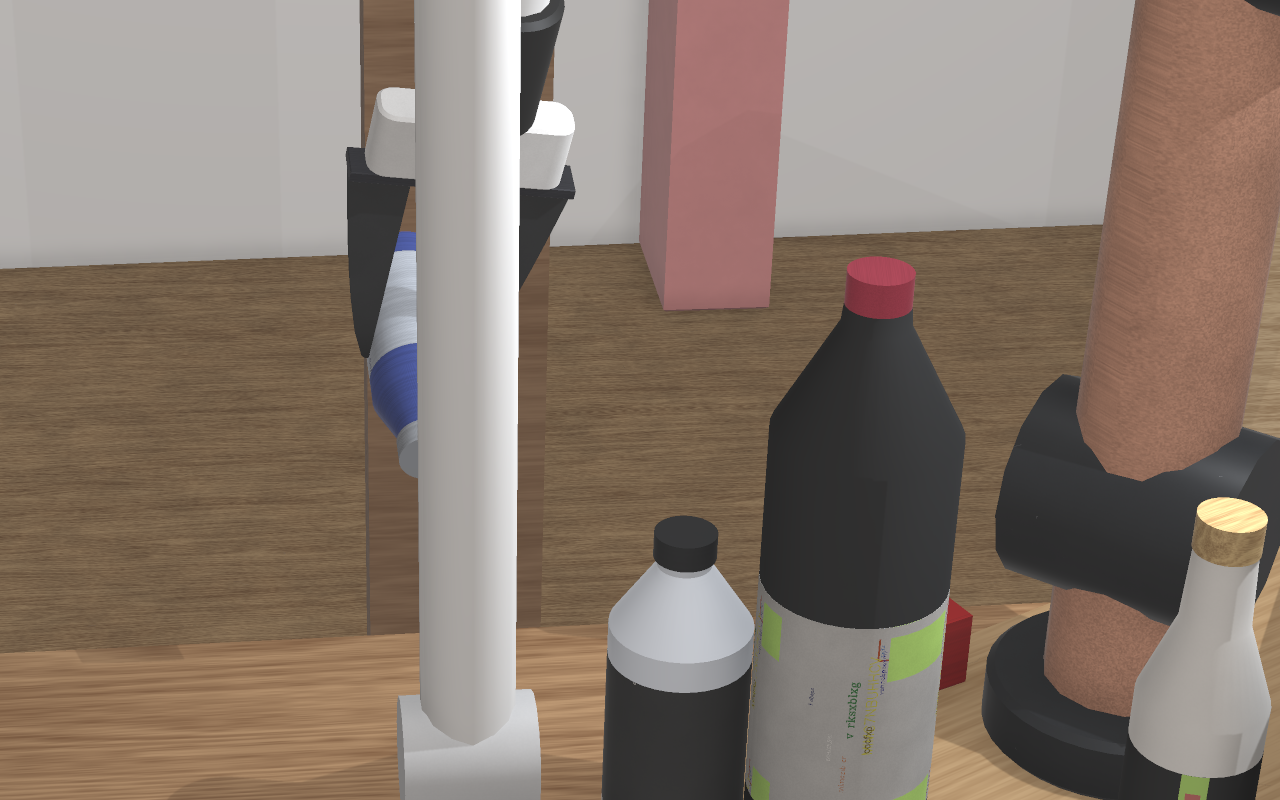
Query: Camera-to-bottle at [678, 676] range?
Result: ~4.1 feet
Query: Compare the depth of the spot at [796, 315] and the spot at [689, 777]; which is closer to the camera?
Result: The spot at [689, 777]
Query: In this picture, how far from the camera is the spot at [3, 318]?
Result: ~12.3 feet
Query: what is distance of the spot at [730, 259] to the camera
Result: ~12.6 feet
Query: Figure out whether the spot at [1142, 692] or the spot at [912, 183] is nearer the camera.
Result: The spot at [1142, 692]
